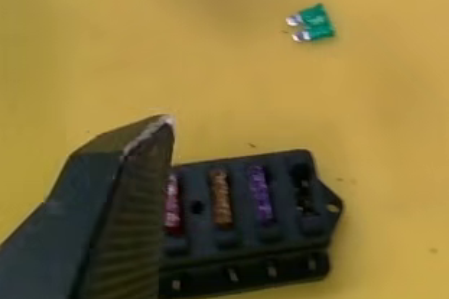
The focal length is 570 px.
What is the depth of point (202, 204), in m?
0.201
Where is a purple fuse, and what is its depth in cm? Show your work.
Pixel: (256, 174)
Endpoints: (254, 164), (266, 222)
Span in the image = sqrt((266 - 254)^2 + (222 - 164)^2) = 59 px
True span: about 2.2 cm
Distance = focal length * true span / span in the image = 570 * 2.2 / 59 = 21.3 cm
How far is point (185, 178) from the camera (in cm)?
20.5
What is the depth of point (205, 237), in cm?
19.4
